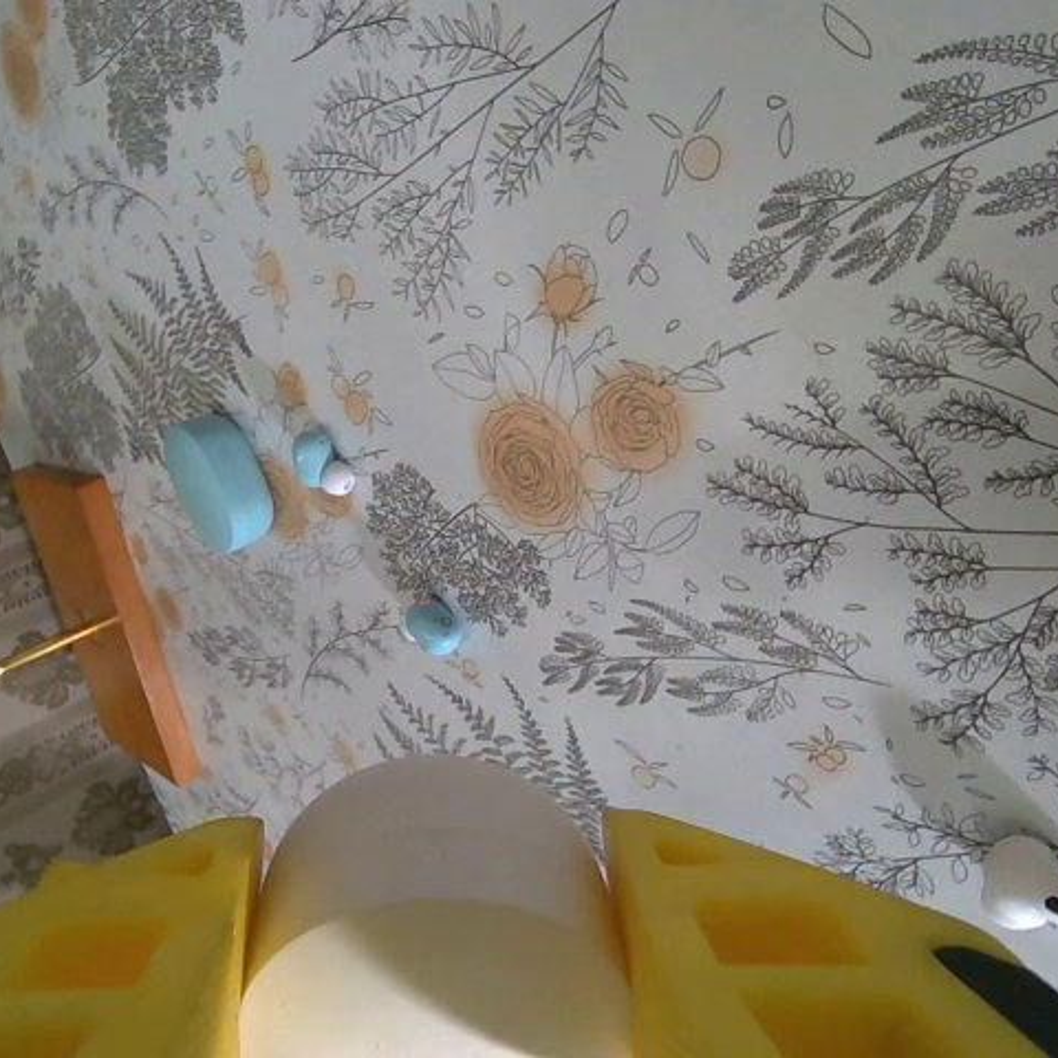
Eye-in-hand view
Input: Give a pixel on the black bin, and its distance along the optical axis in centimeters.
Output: Not in frame
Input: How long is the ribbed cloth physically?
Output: Not found
